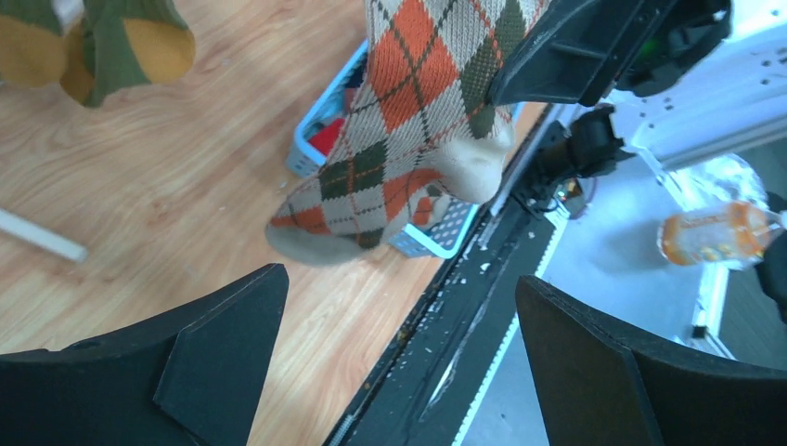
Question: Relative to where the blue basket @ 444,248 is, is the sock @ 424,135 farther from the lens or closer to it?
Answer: Closer

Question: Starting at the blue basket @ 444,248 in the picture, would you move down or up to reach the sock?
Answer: Up

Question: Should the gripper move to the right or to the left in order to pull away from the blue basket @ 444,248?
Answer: Left

